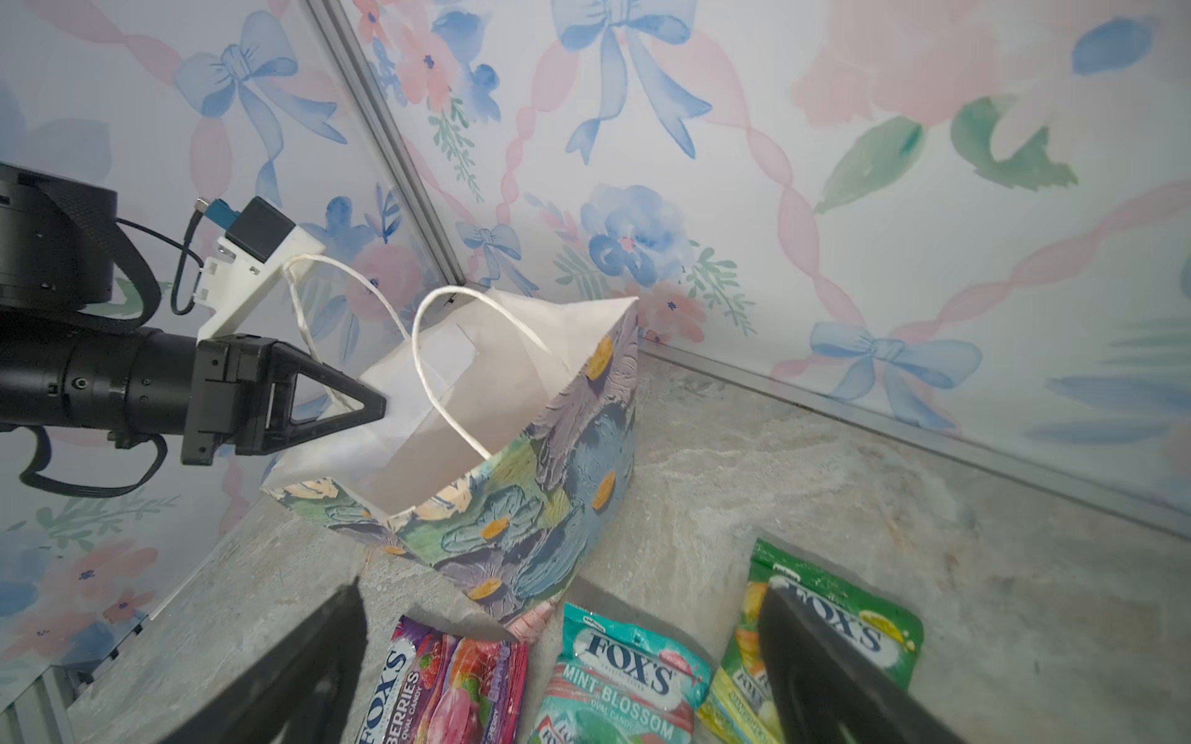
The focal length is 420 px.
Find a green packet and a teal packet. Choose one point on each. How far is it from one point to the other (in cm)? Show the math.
Green packet: pixel (883, 628), depth ≈ 35.0 cm
Teal packet: pixel (626, 690), depth ≈ 35.1 cm
Difference in the image plane ≈ 22.2 cm
Depth difference = 35.1 - 35.0 = 0.1 cm
Distance = √(difference in the image plane² + depth difference²) = √(22.2² + 0.1²) = 22.2 cm
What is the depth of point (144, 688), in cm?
46.9
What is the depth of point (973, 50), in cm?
27.2
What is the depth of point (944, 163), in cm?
31.7
